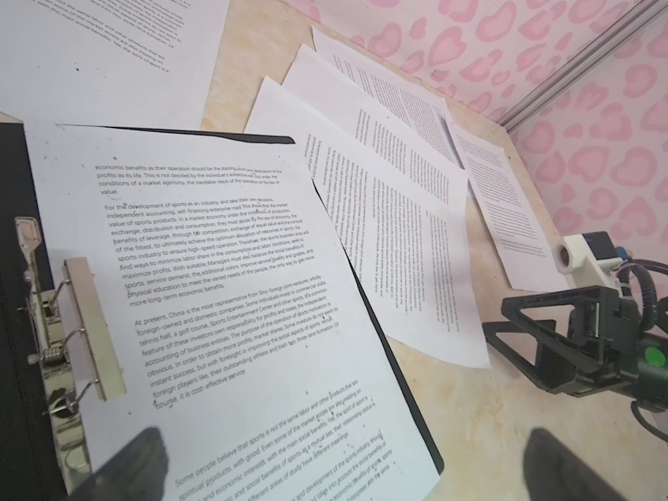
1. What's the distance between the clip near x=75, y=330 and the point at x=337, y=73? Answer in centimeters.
About 41.7 centimeters
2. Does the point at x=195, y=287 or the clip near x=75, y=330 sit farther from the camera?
The point at x=195, y=287
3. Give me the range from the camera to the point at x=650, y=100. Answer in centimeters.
About 67.7 centimeters
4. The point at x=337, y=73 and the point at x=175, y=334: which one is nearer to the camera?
The point at x=175, y=334
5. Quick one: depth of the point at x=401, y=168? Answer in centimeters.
About 47.5 centimeters
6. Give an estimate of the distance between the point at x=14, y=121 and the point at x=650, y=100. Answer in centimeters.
About 92.6 centimeters
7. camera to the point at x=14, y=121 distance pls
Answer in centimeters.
About 22.5 centimeters
